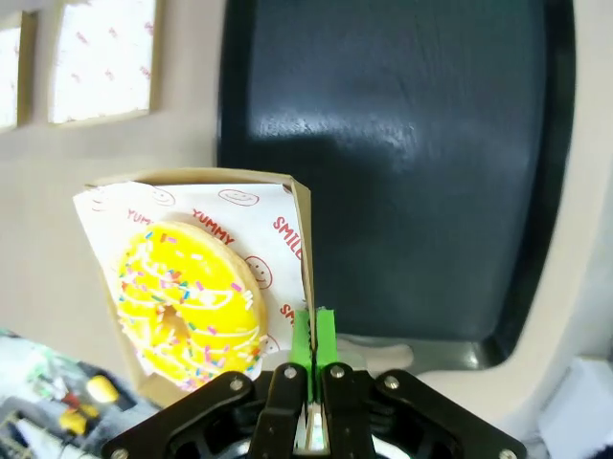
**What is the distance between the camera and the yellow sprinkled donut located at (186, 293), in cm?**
about 14.9cm

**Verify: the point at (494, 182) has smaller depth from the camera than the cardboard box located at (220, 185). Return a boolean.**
false

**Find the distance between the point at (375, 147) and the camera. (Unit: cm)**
about 26.5cm

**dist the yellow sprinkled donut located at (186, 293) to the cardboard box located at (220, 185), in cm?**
about 5.1cm

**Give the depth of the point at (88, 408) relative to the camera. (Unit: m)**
about 0.650m

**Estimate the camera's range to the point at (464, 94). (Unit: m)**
about 0.243m

